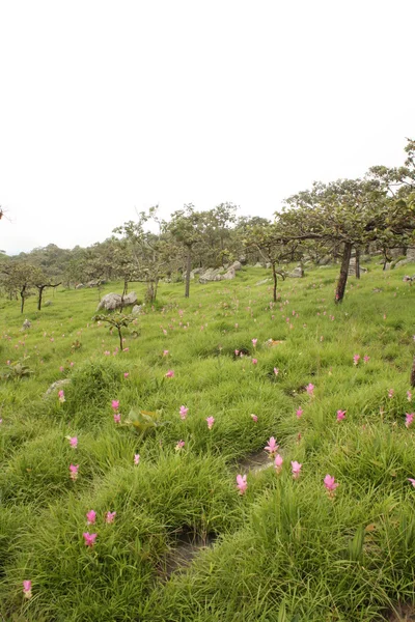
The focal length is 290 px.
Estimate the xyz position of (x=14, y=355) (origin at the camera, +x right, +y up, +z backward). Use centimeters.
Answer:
(-690, -157, -1051)

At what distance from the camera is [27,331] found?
1673cm

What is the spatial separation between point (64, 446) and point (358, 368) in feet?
16.7

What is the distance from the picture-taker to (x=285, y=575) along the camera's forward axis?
79.2 inches

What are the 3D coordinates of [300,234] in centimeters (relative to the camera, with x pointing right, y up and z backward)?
(366, 300, -1160)

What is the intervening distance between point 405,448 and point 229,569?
1.97m

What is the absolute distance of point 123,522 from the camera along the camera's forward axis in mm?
2438

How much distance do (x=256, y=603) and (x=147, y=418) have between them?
2.35 meters

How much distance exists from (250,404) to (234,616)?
2.69 m

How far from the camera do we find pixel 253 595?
2.01m

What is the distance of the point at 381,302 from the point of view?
35.2 ft

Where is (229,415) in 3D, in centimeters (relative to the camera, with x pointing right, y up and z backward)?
(33, -155, -438)

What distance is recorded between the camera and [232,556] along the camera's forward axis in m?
2.18

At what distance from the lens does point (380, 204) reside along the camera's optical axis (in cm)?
1010

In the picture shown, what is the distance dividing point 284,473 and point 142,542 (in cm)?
133

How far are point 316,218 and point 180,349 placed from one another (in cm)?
678

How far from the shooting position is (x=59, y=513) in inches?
104

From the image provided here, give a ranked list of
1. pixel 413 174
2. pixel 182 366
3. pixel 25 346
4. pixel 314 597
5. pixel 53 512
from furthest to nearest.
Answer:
pixel 413 174 → pixel 25 346 → pixel 182 366 → pixel 53 512 → pixel 314 597

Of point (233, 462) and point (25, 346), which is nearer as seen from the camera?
point (233, 462)

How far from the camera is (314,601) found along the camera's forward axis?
1.85 m

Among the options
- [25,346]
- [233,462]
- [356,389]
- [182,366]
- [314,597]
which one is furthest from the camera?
[25,346]

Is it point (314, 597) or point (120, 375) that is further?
point (120, 375)

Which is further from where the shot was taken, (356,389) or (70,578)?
(356,389)
